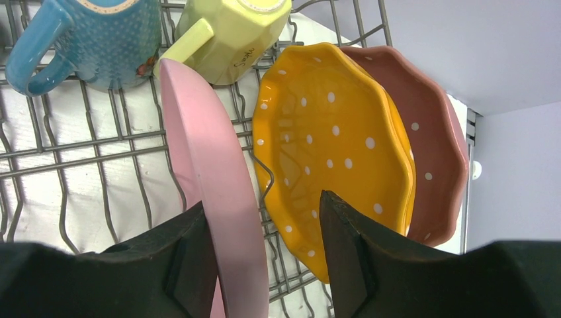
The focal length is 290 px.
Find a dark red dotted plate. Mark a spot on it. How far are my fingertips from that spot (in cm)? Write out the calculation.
Where the fingertips would meet: pixel (272, 193), depth ≈ 14.9 cm
Dark red dotted plate: pixel (430, 146), depth ≈ 19.9 cm
Ahead = object depth - fingertip depth = 19.9 - 14.9 = 5.0 cm
Right of the fingertips ≈ 10.9 cm
Down from the fingertips ≈ -2.7 cm
Straight-line distance = sqrt(ahead^2 + right^2 + down^2) = sqrt(5.0^2 + 10.9^2 + (-2.7)^2) = 12.3 cm
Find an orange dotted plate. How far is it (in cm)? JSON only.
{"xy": [331, 146], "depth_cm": 22.7}
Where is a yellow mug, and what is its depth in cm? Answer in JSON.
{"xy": [237, 33], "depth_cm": 21.3}
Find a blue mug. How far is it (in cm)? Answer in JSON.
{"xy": [99, 40], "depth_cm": 18.6}
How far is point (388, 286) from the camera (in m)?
0.059
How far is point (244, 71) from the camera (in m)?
0.279
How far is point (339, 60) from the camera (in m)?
0.187
